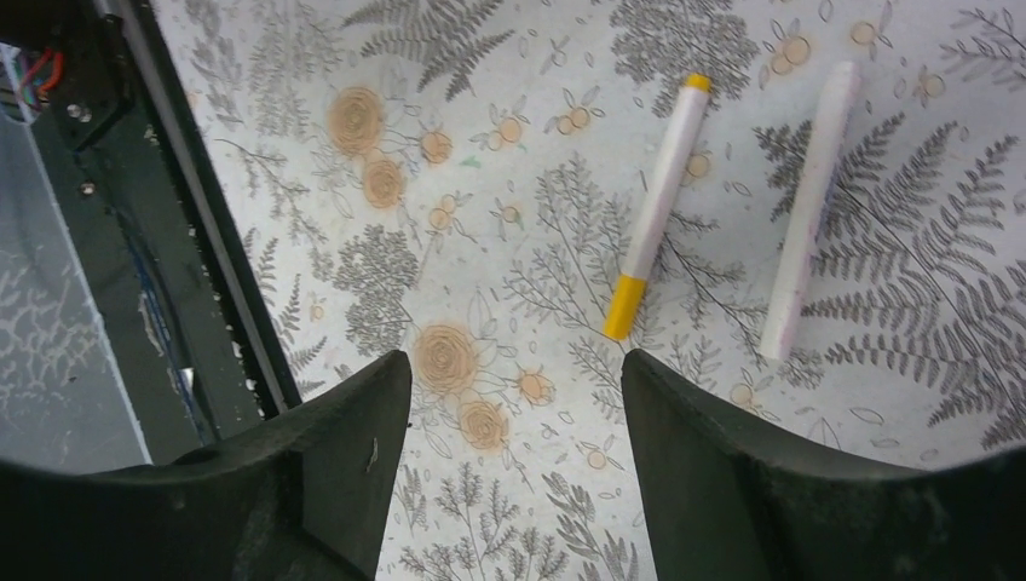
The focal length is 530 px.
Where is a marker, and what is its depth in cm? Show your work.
Position in the image: (692, 97)
Edges: (611, 338), (701, 75)
Span in pixels = sqrt((701 - 611)^2 + (338 - 75)^2) = 278 px
Actual span ≈ 12.2 cm
Depth = focal length * actual span / span in pixels = 530 * 12.2 / 278 = 23.3 cm
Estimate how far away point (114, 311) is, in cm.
38.9
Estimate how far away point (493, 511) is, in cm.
28.8
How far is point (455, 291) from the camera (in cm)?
28.7
